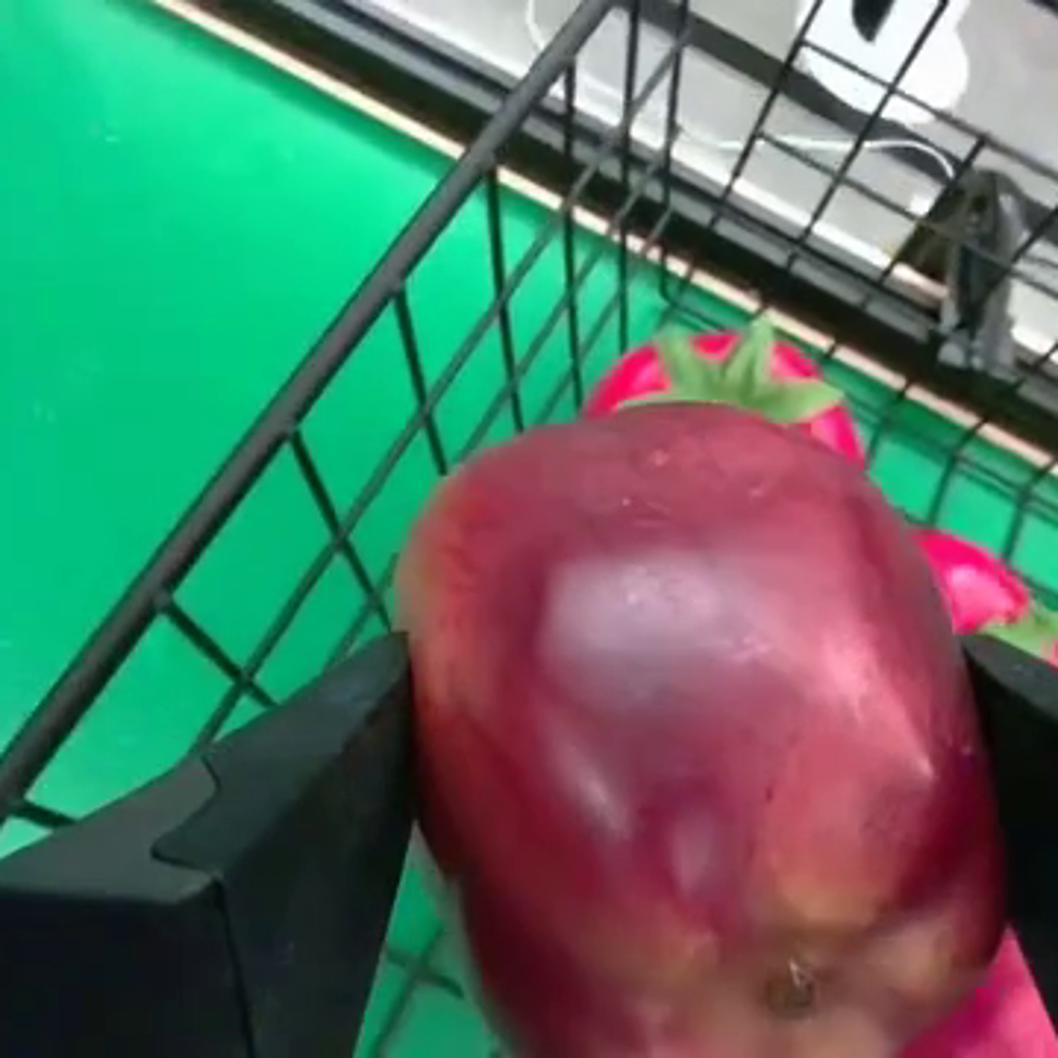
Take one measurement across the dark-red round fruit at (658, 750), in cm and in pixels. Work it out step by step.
True size ≈ 5.3 cm
Endpoints: (420, 792), (970, 696)
Size in pixels = √((970 - 420)² + (792 - 696)²) = 558 px
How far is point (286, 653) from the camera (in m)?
0.246
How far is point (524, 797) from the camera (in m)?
0.082
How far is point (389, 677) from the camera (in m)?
0.093
